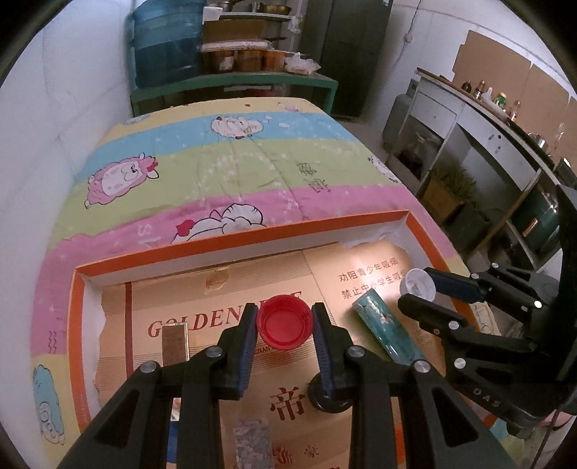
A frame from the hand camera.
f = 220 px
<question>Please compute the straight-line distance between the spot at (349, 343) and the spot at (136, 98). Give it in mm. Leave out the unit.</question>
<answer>886</answer>
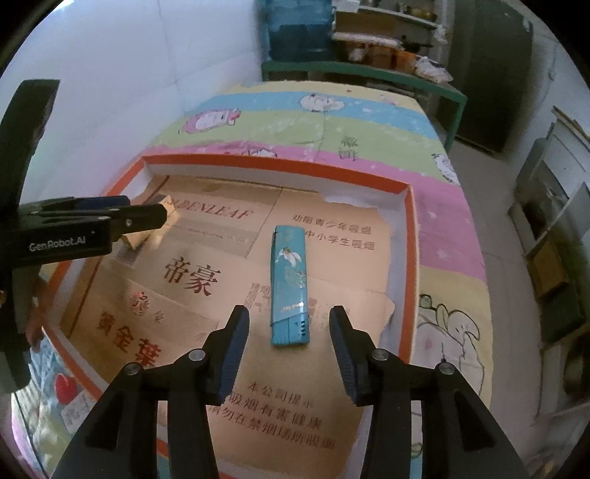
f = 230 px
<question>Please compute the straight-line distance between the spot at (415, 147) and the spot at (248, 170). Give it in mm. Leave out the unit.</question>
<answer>234</answer>
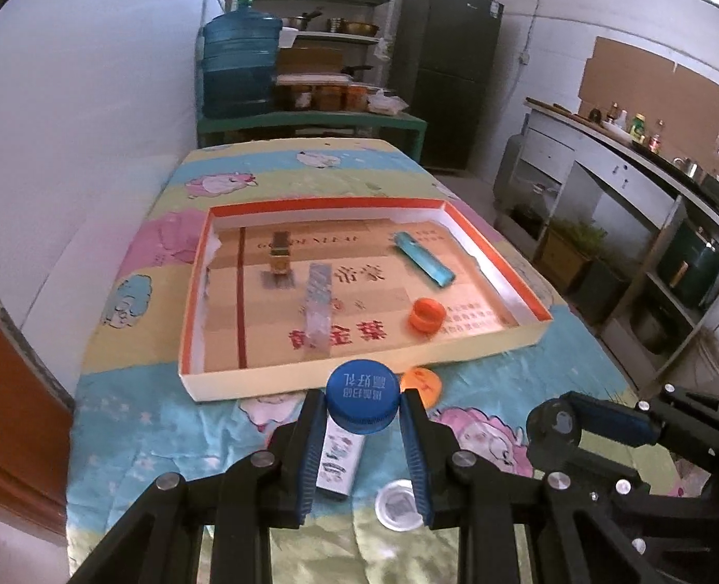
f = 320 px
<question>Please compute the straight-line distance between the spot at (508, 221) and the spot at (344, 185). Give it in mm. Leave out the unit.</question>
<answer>1336</answer>
